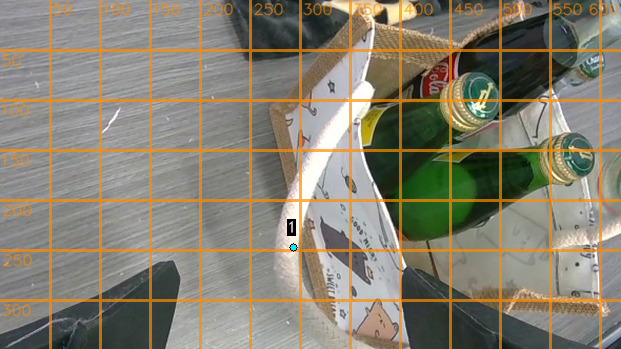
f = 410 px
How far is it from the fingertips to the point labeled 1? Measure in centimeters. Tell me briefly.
The distance from the fingertips to the point labeled 1 is 1.0 cm.
